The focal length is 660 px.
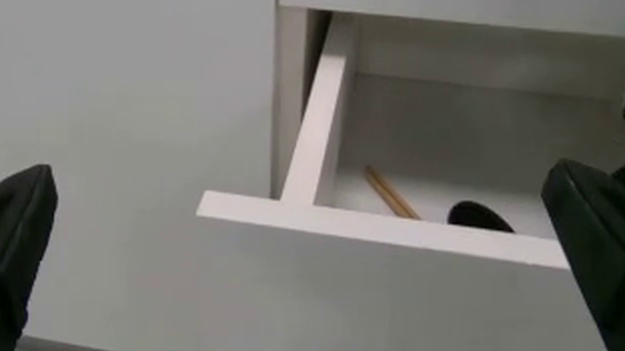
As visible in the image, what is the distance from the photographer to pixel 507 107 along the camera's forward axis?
669 millimetres

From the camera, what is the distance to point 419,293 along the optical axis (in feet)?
0.899

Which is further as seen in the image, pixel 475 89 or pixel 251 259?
pixel 475 89

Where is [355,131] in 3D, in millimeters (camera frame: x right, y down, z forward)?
(39, -40, 617)

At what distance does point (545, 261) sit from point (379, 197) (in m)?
0.300

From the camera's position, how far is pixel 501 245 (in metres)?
0.263

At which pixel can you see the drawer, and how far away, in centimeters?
(423, 337), 29.2 centimeters

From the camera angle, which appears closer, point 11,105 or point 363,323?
point 363,323

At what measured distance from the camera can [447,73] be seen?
2.265 ft

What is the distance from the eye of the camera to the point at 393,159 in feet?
1.948

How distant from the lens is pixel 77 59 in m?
0.484

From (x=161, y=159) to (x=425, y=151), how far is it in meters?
0.238

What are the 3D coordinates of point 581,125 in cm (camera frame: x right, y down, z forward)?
(25.6, -4.6, 65.5)

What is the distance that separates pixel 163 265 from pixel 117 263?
0.151 feet

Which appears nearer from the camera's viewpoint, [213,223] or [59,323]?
[213,223]

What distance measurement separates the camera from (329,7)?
441 millimetres

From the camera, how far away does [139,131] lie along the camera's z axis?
1.683ft

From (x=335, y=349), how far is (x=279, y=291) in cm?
4.5
